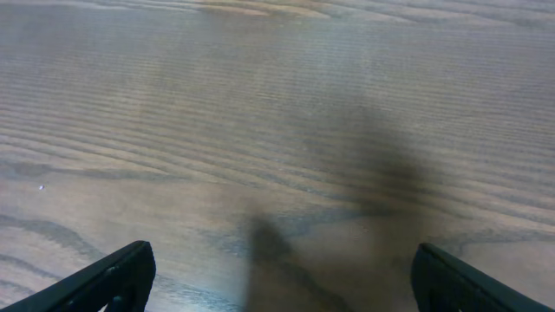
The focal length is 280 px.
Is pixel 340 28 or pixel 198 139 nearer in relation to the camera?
pixel 198 139

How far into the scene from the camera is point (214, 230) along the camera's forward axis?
18.5cm

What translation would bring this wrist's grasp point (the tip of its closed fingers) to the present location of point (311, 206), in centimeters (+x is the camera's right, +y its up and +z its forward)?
(2.2, 0.1, 9.1)

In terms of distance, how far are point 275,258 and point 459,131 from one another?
156 mm

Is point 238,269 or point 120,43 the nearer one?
point 238,269

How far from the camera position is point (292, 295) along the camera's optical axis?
0.163 meters

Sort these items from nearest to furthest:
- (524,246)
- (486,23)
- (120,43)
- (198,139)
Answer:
(524,246) < (198,139) < (486,23) < (120,43)

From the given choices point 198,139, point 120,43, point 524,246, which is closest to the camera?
point 524,246

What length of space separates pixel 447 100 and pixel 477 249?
0.360ft

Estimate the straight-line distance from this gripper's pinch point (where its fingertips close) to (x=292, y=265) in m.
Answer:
0.082

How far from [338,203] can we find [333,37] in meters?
0.156

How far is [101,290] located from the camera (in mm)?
70

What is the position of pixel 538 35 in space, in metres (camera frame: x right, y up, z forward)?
(0.215, 0.100, 0.232)

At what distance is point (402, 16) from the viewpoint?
259 millimetres

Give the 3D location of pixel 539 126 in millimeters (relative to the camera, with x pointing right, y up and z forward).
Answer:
(182, 21, 195)

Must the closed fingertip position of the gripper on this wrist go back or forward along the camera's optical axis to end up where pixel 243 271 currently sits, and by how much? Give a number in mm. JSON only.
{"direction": "forward", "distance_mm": 76}

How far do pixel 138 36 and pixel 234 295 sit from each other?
0.863 ft

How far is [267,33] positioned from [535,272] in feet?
0.862

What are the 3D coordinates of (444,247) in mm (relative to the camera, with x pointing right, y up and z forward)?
(98, -54, 166)

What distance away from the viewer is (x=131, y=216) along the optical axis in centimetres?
19.6

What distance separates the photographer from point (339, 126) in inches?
8.34

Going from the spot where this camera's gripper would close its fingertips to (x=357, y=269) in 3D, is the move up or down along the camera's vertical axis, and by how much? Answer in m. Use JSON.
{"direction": "down", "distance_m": 0.033}

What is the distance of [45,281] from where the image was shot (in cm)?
18.1

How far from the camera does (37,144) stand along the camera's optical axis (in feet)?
0.765

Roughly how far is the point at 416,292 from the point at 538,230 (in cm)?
13.1

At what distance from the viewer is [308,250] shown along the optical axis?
17.3 cm
